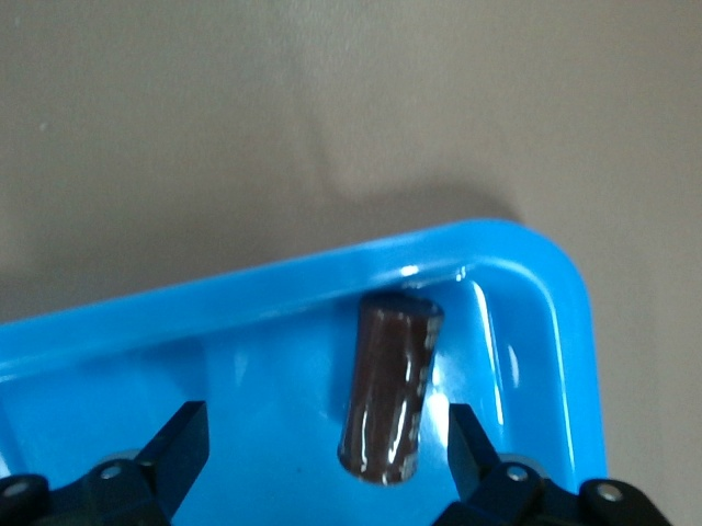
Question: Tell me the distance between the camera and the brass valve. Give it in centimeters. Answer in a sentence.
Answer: This image doesn't seem to have a brass valve in it.

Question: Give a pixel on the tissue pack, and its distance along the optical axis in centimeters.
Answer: The camera can't see the tissue pack from here.

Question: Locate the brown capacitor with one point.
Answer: (389, 390)

